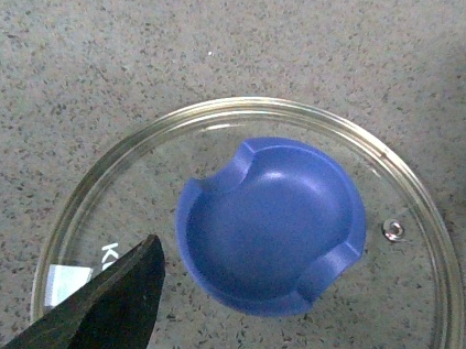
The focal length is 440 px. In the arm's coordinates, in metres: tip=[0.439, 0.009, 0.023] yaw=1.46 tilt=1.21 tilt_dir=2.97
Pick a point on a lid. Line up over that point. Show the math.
Lid: at (376, 348)
Where the gripper would land: (306, 302)
Error right in the image ≈ 0.040 m
Error up in the image ≈ 0.004 m
Image right, in the arm's axes = (cos(yaw), sin(yaw)) = (cos(1.46), sin(1.46)) = (0.111, 0.994)
Image up, in the arm's axes = (-sin(yaw), cos(yaw)) = (-0.994, 0.111)
Move = error right * image right + error up * image up = 0.040 * (0.111, 0.994) + 0.004 * (-0.994, 0.111) = (0.000, 0.040) m
Goal = tip + move = (0.439, 0.009) + (0.000, 0.040) = (0.439, 0.049) m
Length of the move = sqrt(0.000^2 + 0.040^2) = 0.040 m
Lined up already (within 0.02 m)? 0.040 >= 0.02, so no
